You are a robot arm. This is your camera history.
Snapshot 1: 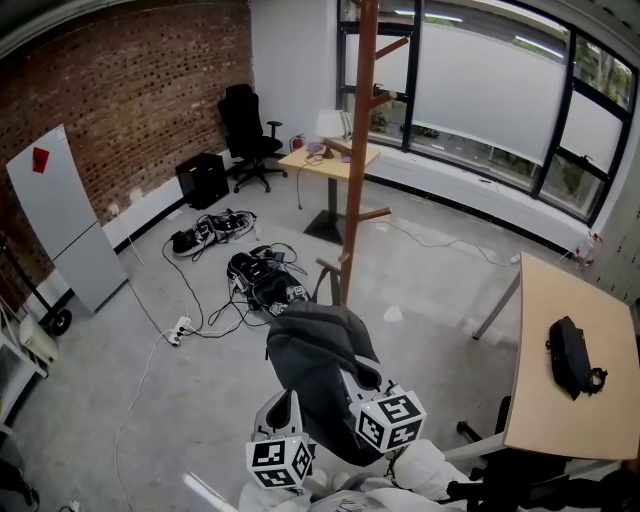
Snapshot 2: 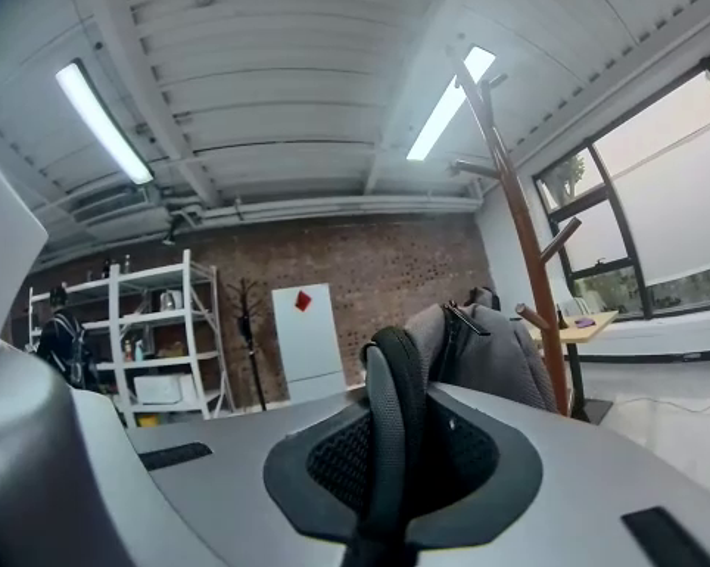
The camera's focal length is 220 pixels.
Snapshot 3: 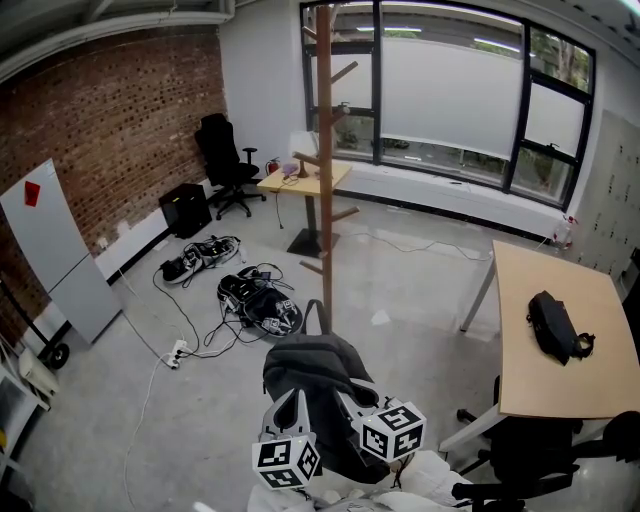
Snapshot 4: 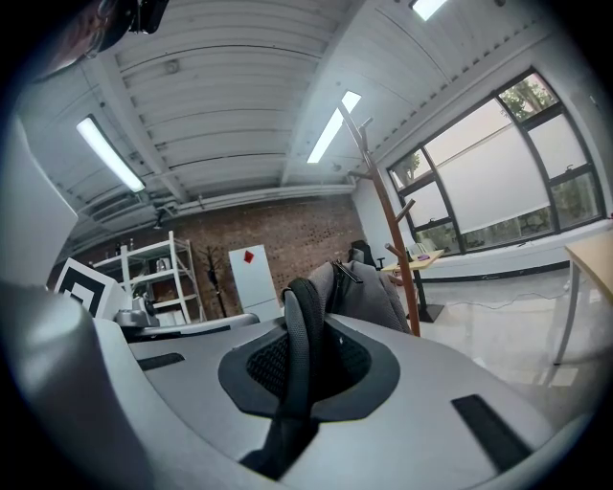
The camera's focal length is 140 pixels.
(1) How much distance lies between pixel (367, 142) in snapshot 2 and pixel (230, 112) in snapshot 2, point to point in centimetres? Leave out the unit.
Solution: 134
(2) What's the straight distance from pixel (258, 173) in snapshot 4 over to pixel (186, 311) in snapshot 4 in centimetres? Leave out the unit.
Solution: 258
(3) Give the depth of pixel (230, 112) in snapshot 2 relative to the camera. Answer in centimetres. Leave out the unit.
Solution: 153
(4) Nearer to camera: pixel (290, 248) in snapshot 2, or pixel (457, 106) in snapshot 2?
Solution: pixel (457, 106) in snapshot 2
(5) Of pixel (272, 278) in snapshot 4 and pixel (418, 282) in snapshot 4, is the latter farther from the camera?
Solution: no
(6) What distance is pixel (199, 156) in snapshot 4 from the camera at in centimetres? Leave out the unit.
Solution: 157
